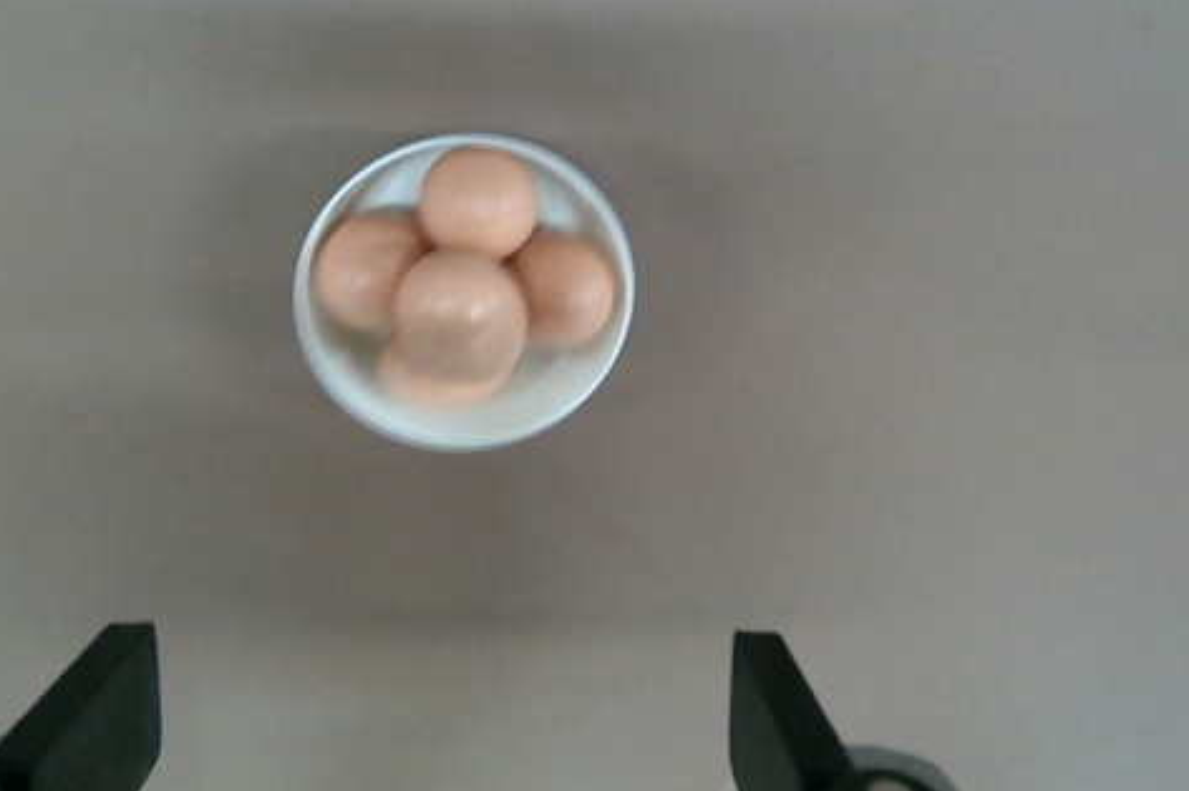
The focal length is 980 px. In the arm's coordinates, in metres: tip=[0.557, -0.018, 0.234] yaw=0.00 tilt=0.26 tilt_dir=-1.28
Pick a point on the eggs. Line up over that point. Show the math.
Eggs: at (459, 293)
Going straight down, the gripper lands at: (439, 284)
Offset right in the image ≈ 0.007 m
Offset up in the image ≈ -0.004 m
Image right, in the arm's axes = (cos(yaw), sin(yaw)) = (cos(0.00), sin(0.00)) = (1.000, 0.000)
Image up, in the arm's axes = (-sin(yaw), cos(yaw)) = (0.000, 1.000)
Move = offset right · image right + offset up · image up = 0.007 · (1.000, 0.000) + (-0.004) · (0.000, 1.000) = (0.007, -0.004) m
Goal = tip + move = (0.557, -0.018) + (0.007, -0.004) = (0.564, -0.022) m
Length of the move = √(0.007² + (-0.004)²) = 0.008 m
Lined up before moving (within 0.02 m)? 0.008 < 0.02, so yes
